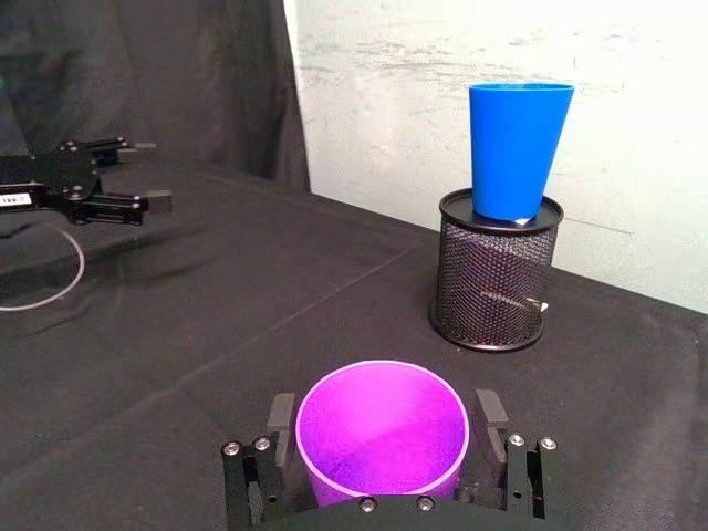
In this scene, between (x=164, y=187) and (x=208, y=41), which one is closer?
(x=164, y=187)

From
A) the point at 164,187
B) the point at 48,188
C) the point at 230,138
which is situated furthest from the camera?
the point at 230,138

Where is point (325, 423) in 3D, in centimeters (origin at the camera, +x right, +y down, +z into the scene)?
(-1.2, 6.7, 18.7)

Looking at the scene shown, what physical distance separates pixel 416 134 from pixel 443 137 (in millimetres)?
61

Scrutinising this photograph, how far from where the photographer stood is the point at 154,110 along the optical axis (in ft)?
2.712

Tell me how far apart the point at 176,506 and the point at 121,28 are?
2.688ft

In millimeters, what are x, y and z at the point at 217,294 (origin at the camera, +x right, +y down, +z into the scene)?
(-125, 26, 401)

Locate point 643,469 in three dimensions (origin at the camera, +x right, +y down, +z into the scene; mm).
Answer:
(154, 108, 229)

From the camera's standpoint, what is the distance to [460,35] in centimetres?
69.3

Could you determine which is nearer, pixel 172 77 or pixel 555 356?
pixel 555 356

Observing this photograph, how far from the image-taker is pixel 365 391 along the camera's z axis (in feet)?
0.636

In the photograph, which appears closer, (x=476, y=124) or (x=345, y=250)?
(x=476, y=124)

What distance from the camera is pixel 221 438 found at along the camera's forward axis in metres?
0.254

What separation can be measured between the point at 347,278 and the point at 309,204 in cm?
22.6

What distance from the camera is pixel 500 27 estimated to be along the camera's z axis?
0.644 m

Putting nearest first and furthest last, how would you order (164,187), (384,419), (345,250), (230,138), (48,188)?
(384,419), (48,188), (345,250), (164,187), (230,138)

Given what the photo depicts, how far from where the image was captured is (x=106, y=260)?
0.472 metres

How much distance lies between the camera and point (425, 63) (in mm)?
757

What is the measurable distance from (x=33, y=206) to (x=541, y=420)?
401 millimetres

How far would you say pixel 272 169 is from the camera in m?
1.040

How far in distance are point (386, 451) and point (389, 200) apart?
770 millimetres

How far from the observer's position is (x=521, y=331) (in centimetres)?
31.7

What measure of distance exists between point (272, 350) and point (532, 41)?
579mm
